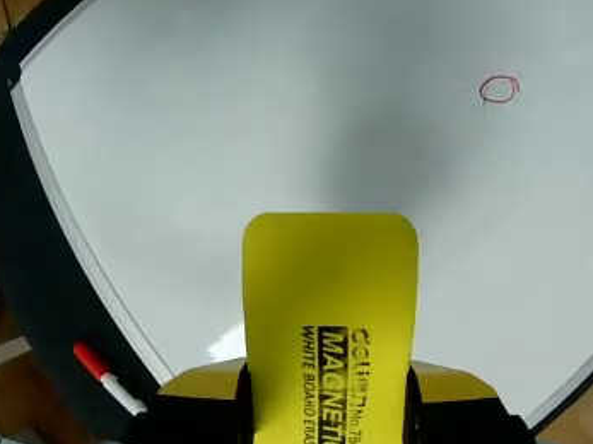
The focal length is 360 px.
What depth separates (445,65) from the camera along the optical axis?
0.245 meters

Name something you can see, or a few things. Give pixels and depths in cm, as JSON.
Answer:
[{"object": "held eraser", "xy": [330, 337], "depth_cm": 9.3}]

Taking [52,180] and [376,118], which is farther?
[52,180]

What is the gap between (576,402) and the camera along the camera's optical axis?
0.249 metres

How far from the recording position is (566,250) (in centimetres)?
23.8

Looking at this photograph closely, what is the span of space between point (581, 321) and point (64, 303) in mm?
467

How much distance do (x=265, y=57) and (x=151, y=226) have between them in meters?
0.157

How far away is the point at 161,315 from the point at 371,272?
221 mm

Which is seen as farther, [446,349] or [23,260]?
[23,260]

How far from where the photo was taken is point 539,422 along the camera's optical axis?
0.243m

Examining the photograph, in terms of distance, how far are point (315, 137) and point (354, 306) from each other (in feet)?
0.593

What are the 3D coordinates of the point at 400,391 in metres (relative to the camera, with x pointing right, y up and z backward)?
(0.029, -0.049, -0.091)

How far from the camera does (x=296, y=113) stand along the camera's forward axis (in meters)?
0.254

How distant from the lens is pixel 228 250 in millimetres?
259

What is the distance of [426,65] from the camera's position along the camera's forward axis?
24.6 cm

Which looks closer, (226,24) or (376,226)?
(376,226)

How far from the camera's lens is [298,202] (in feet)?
0.835

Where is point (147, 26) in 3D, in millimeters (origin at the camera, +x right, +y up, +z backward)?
(-135, 169, -264)
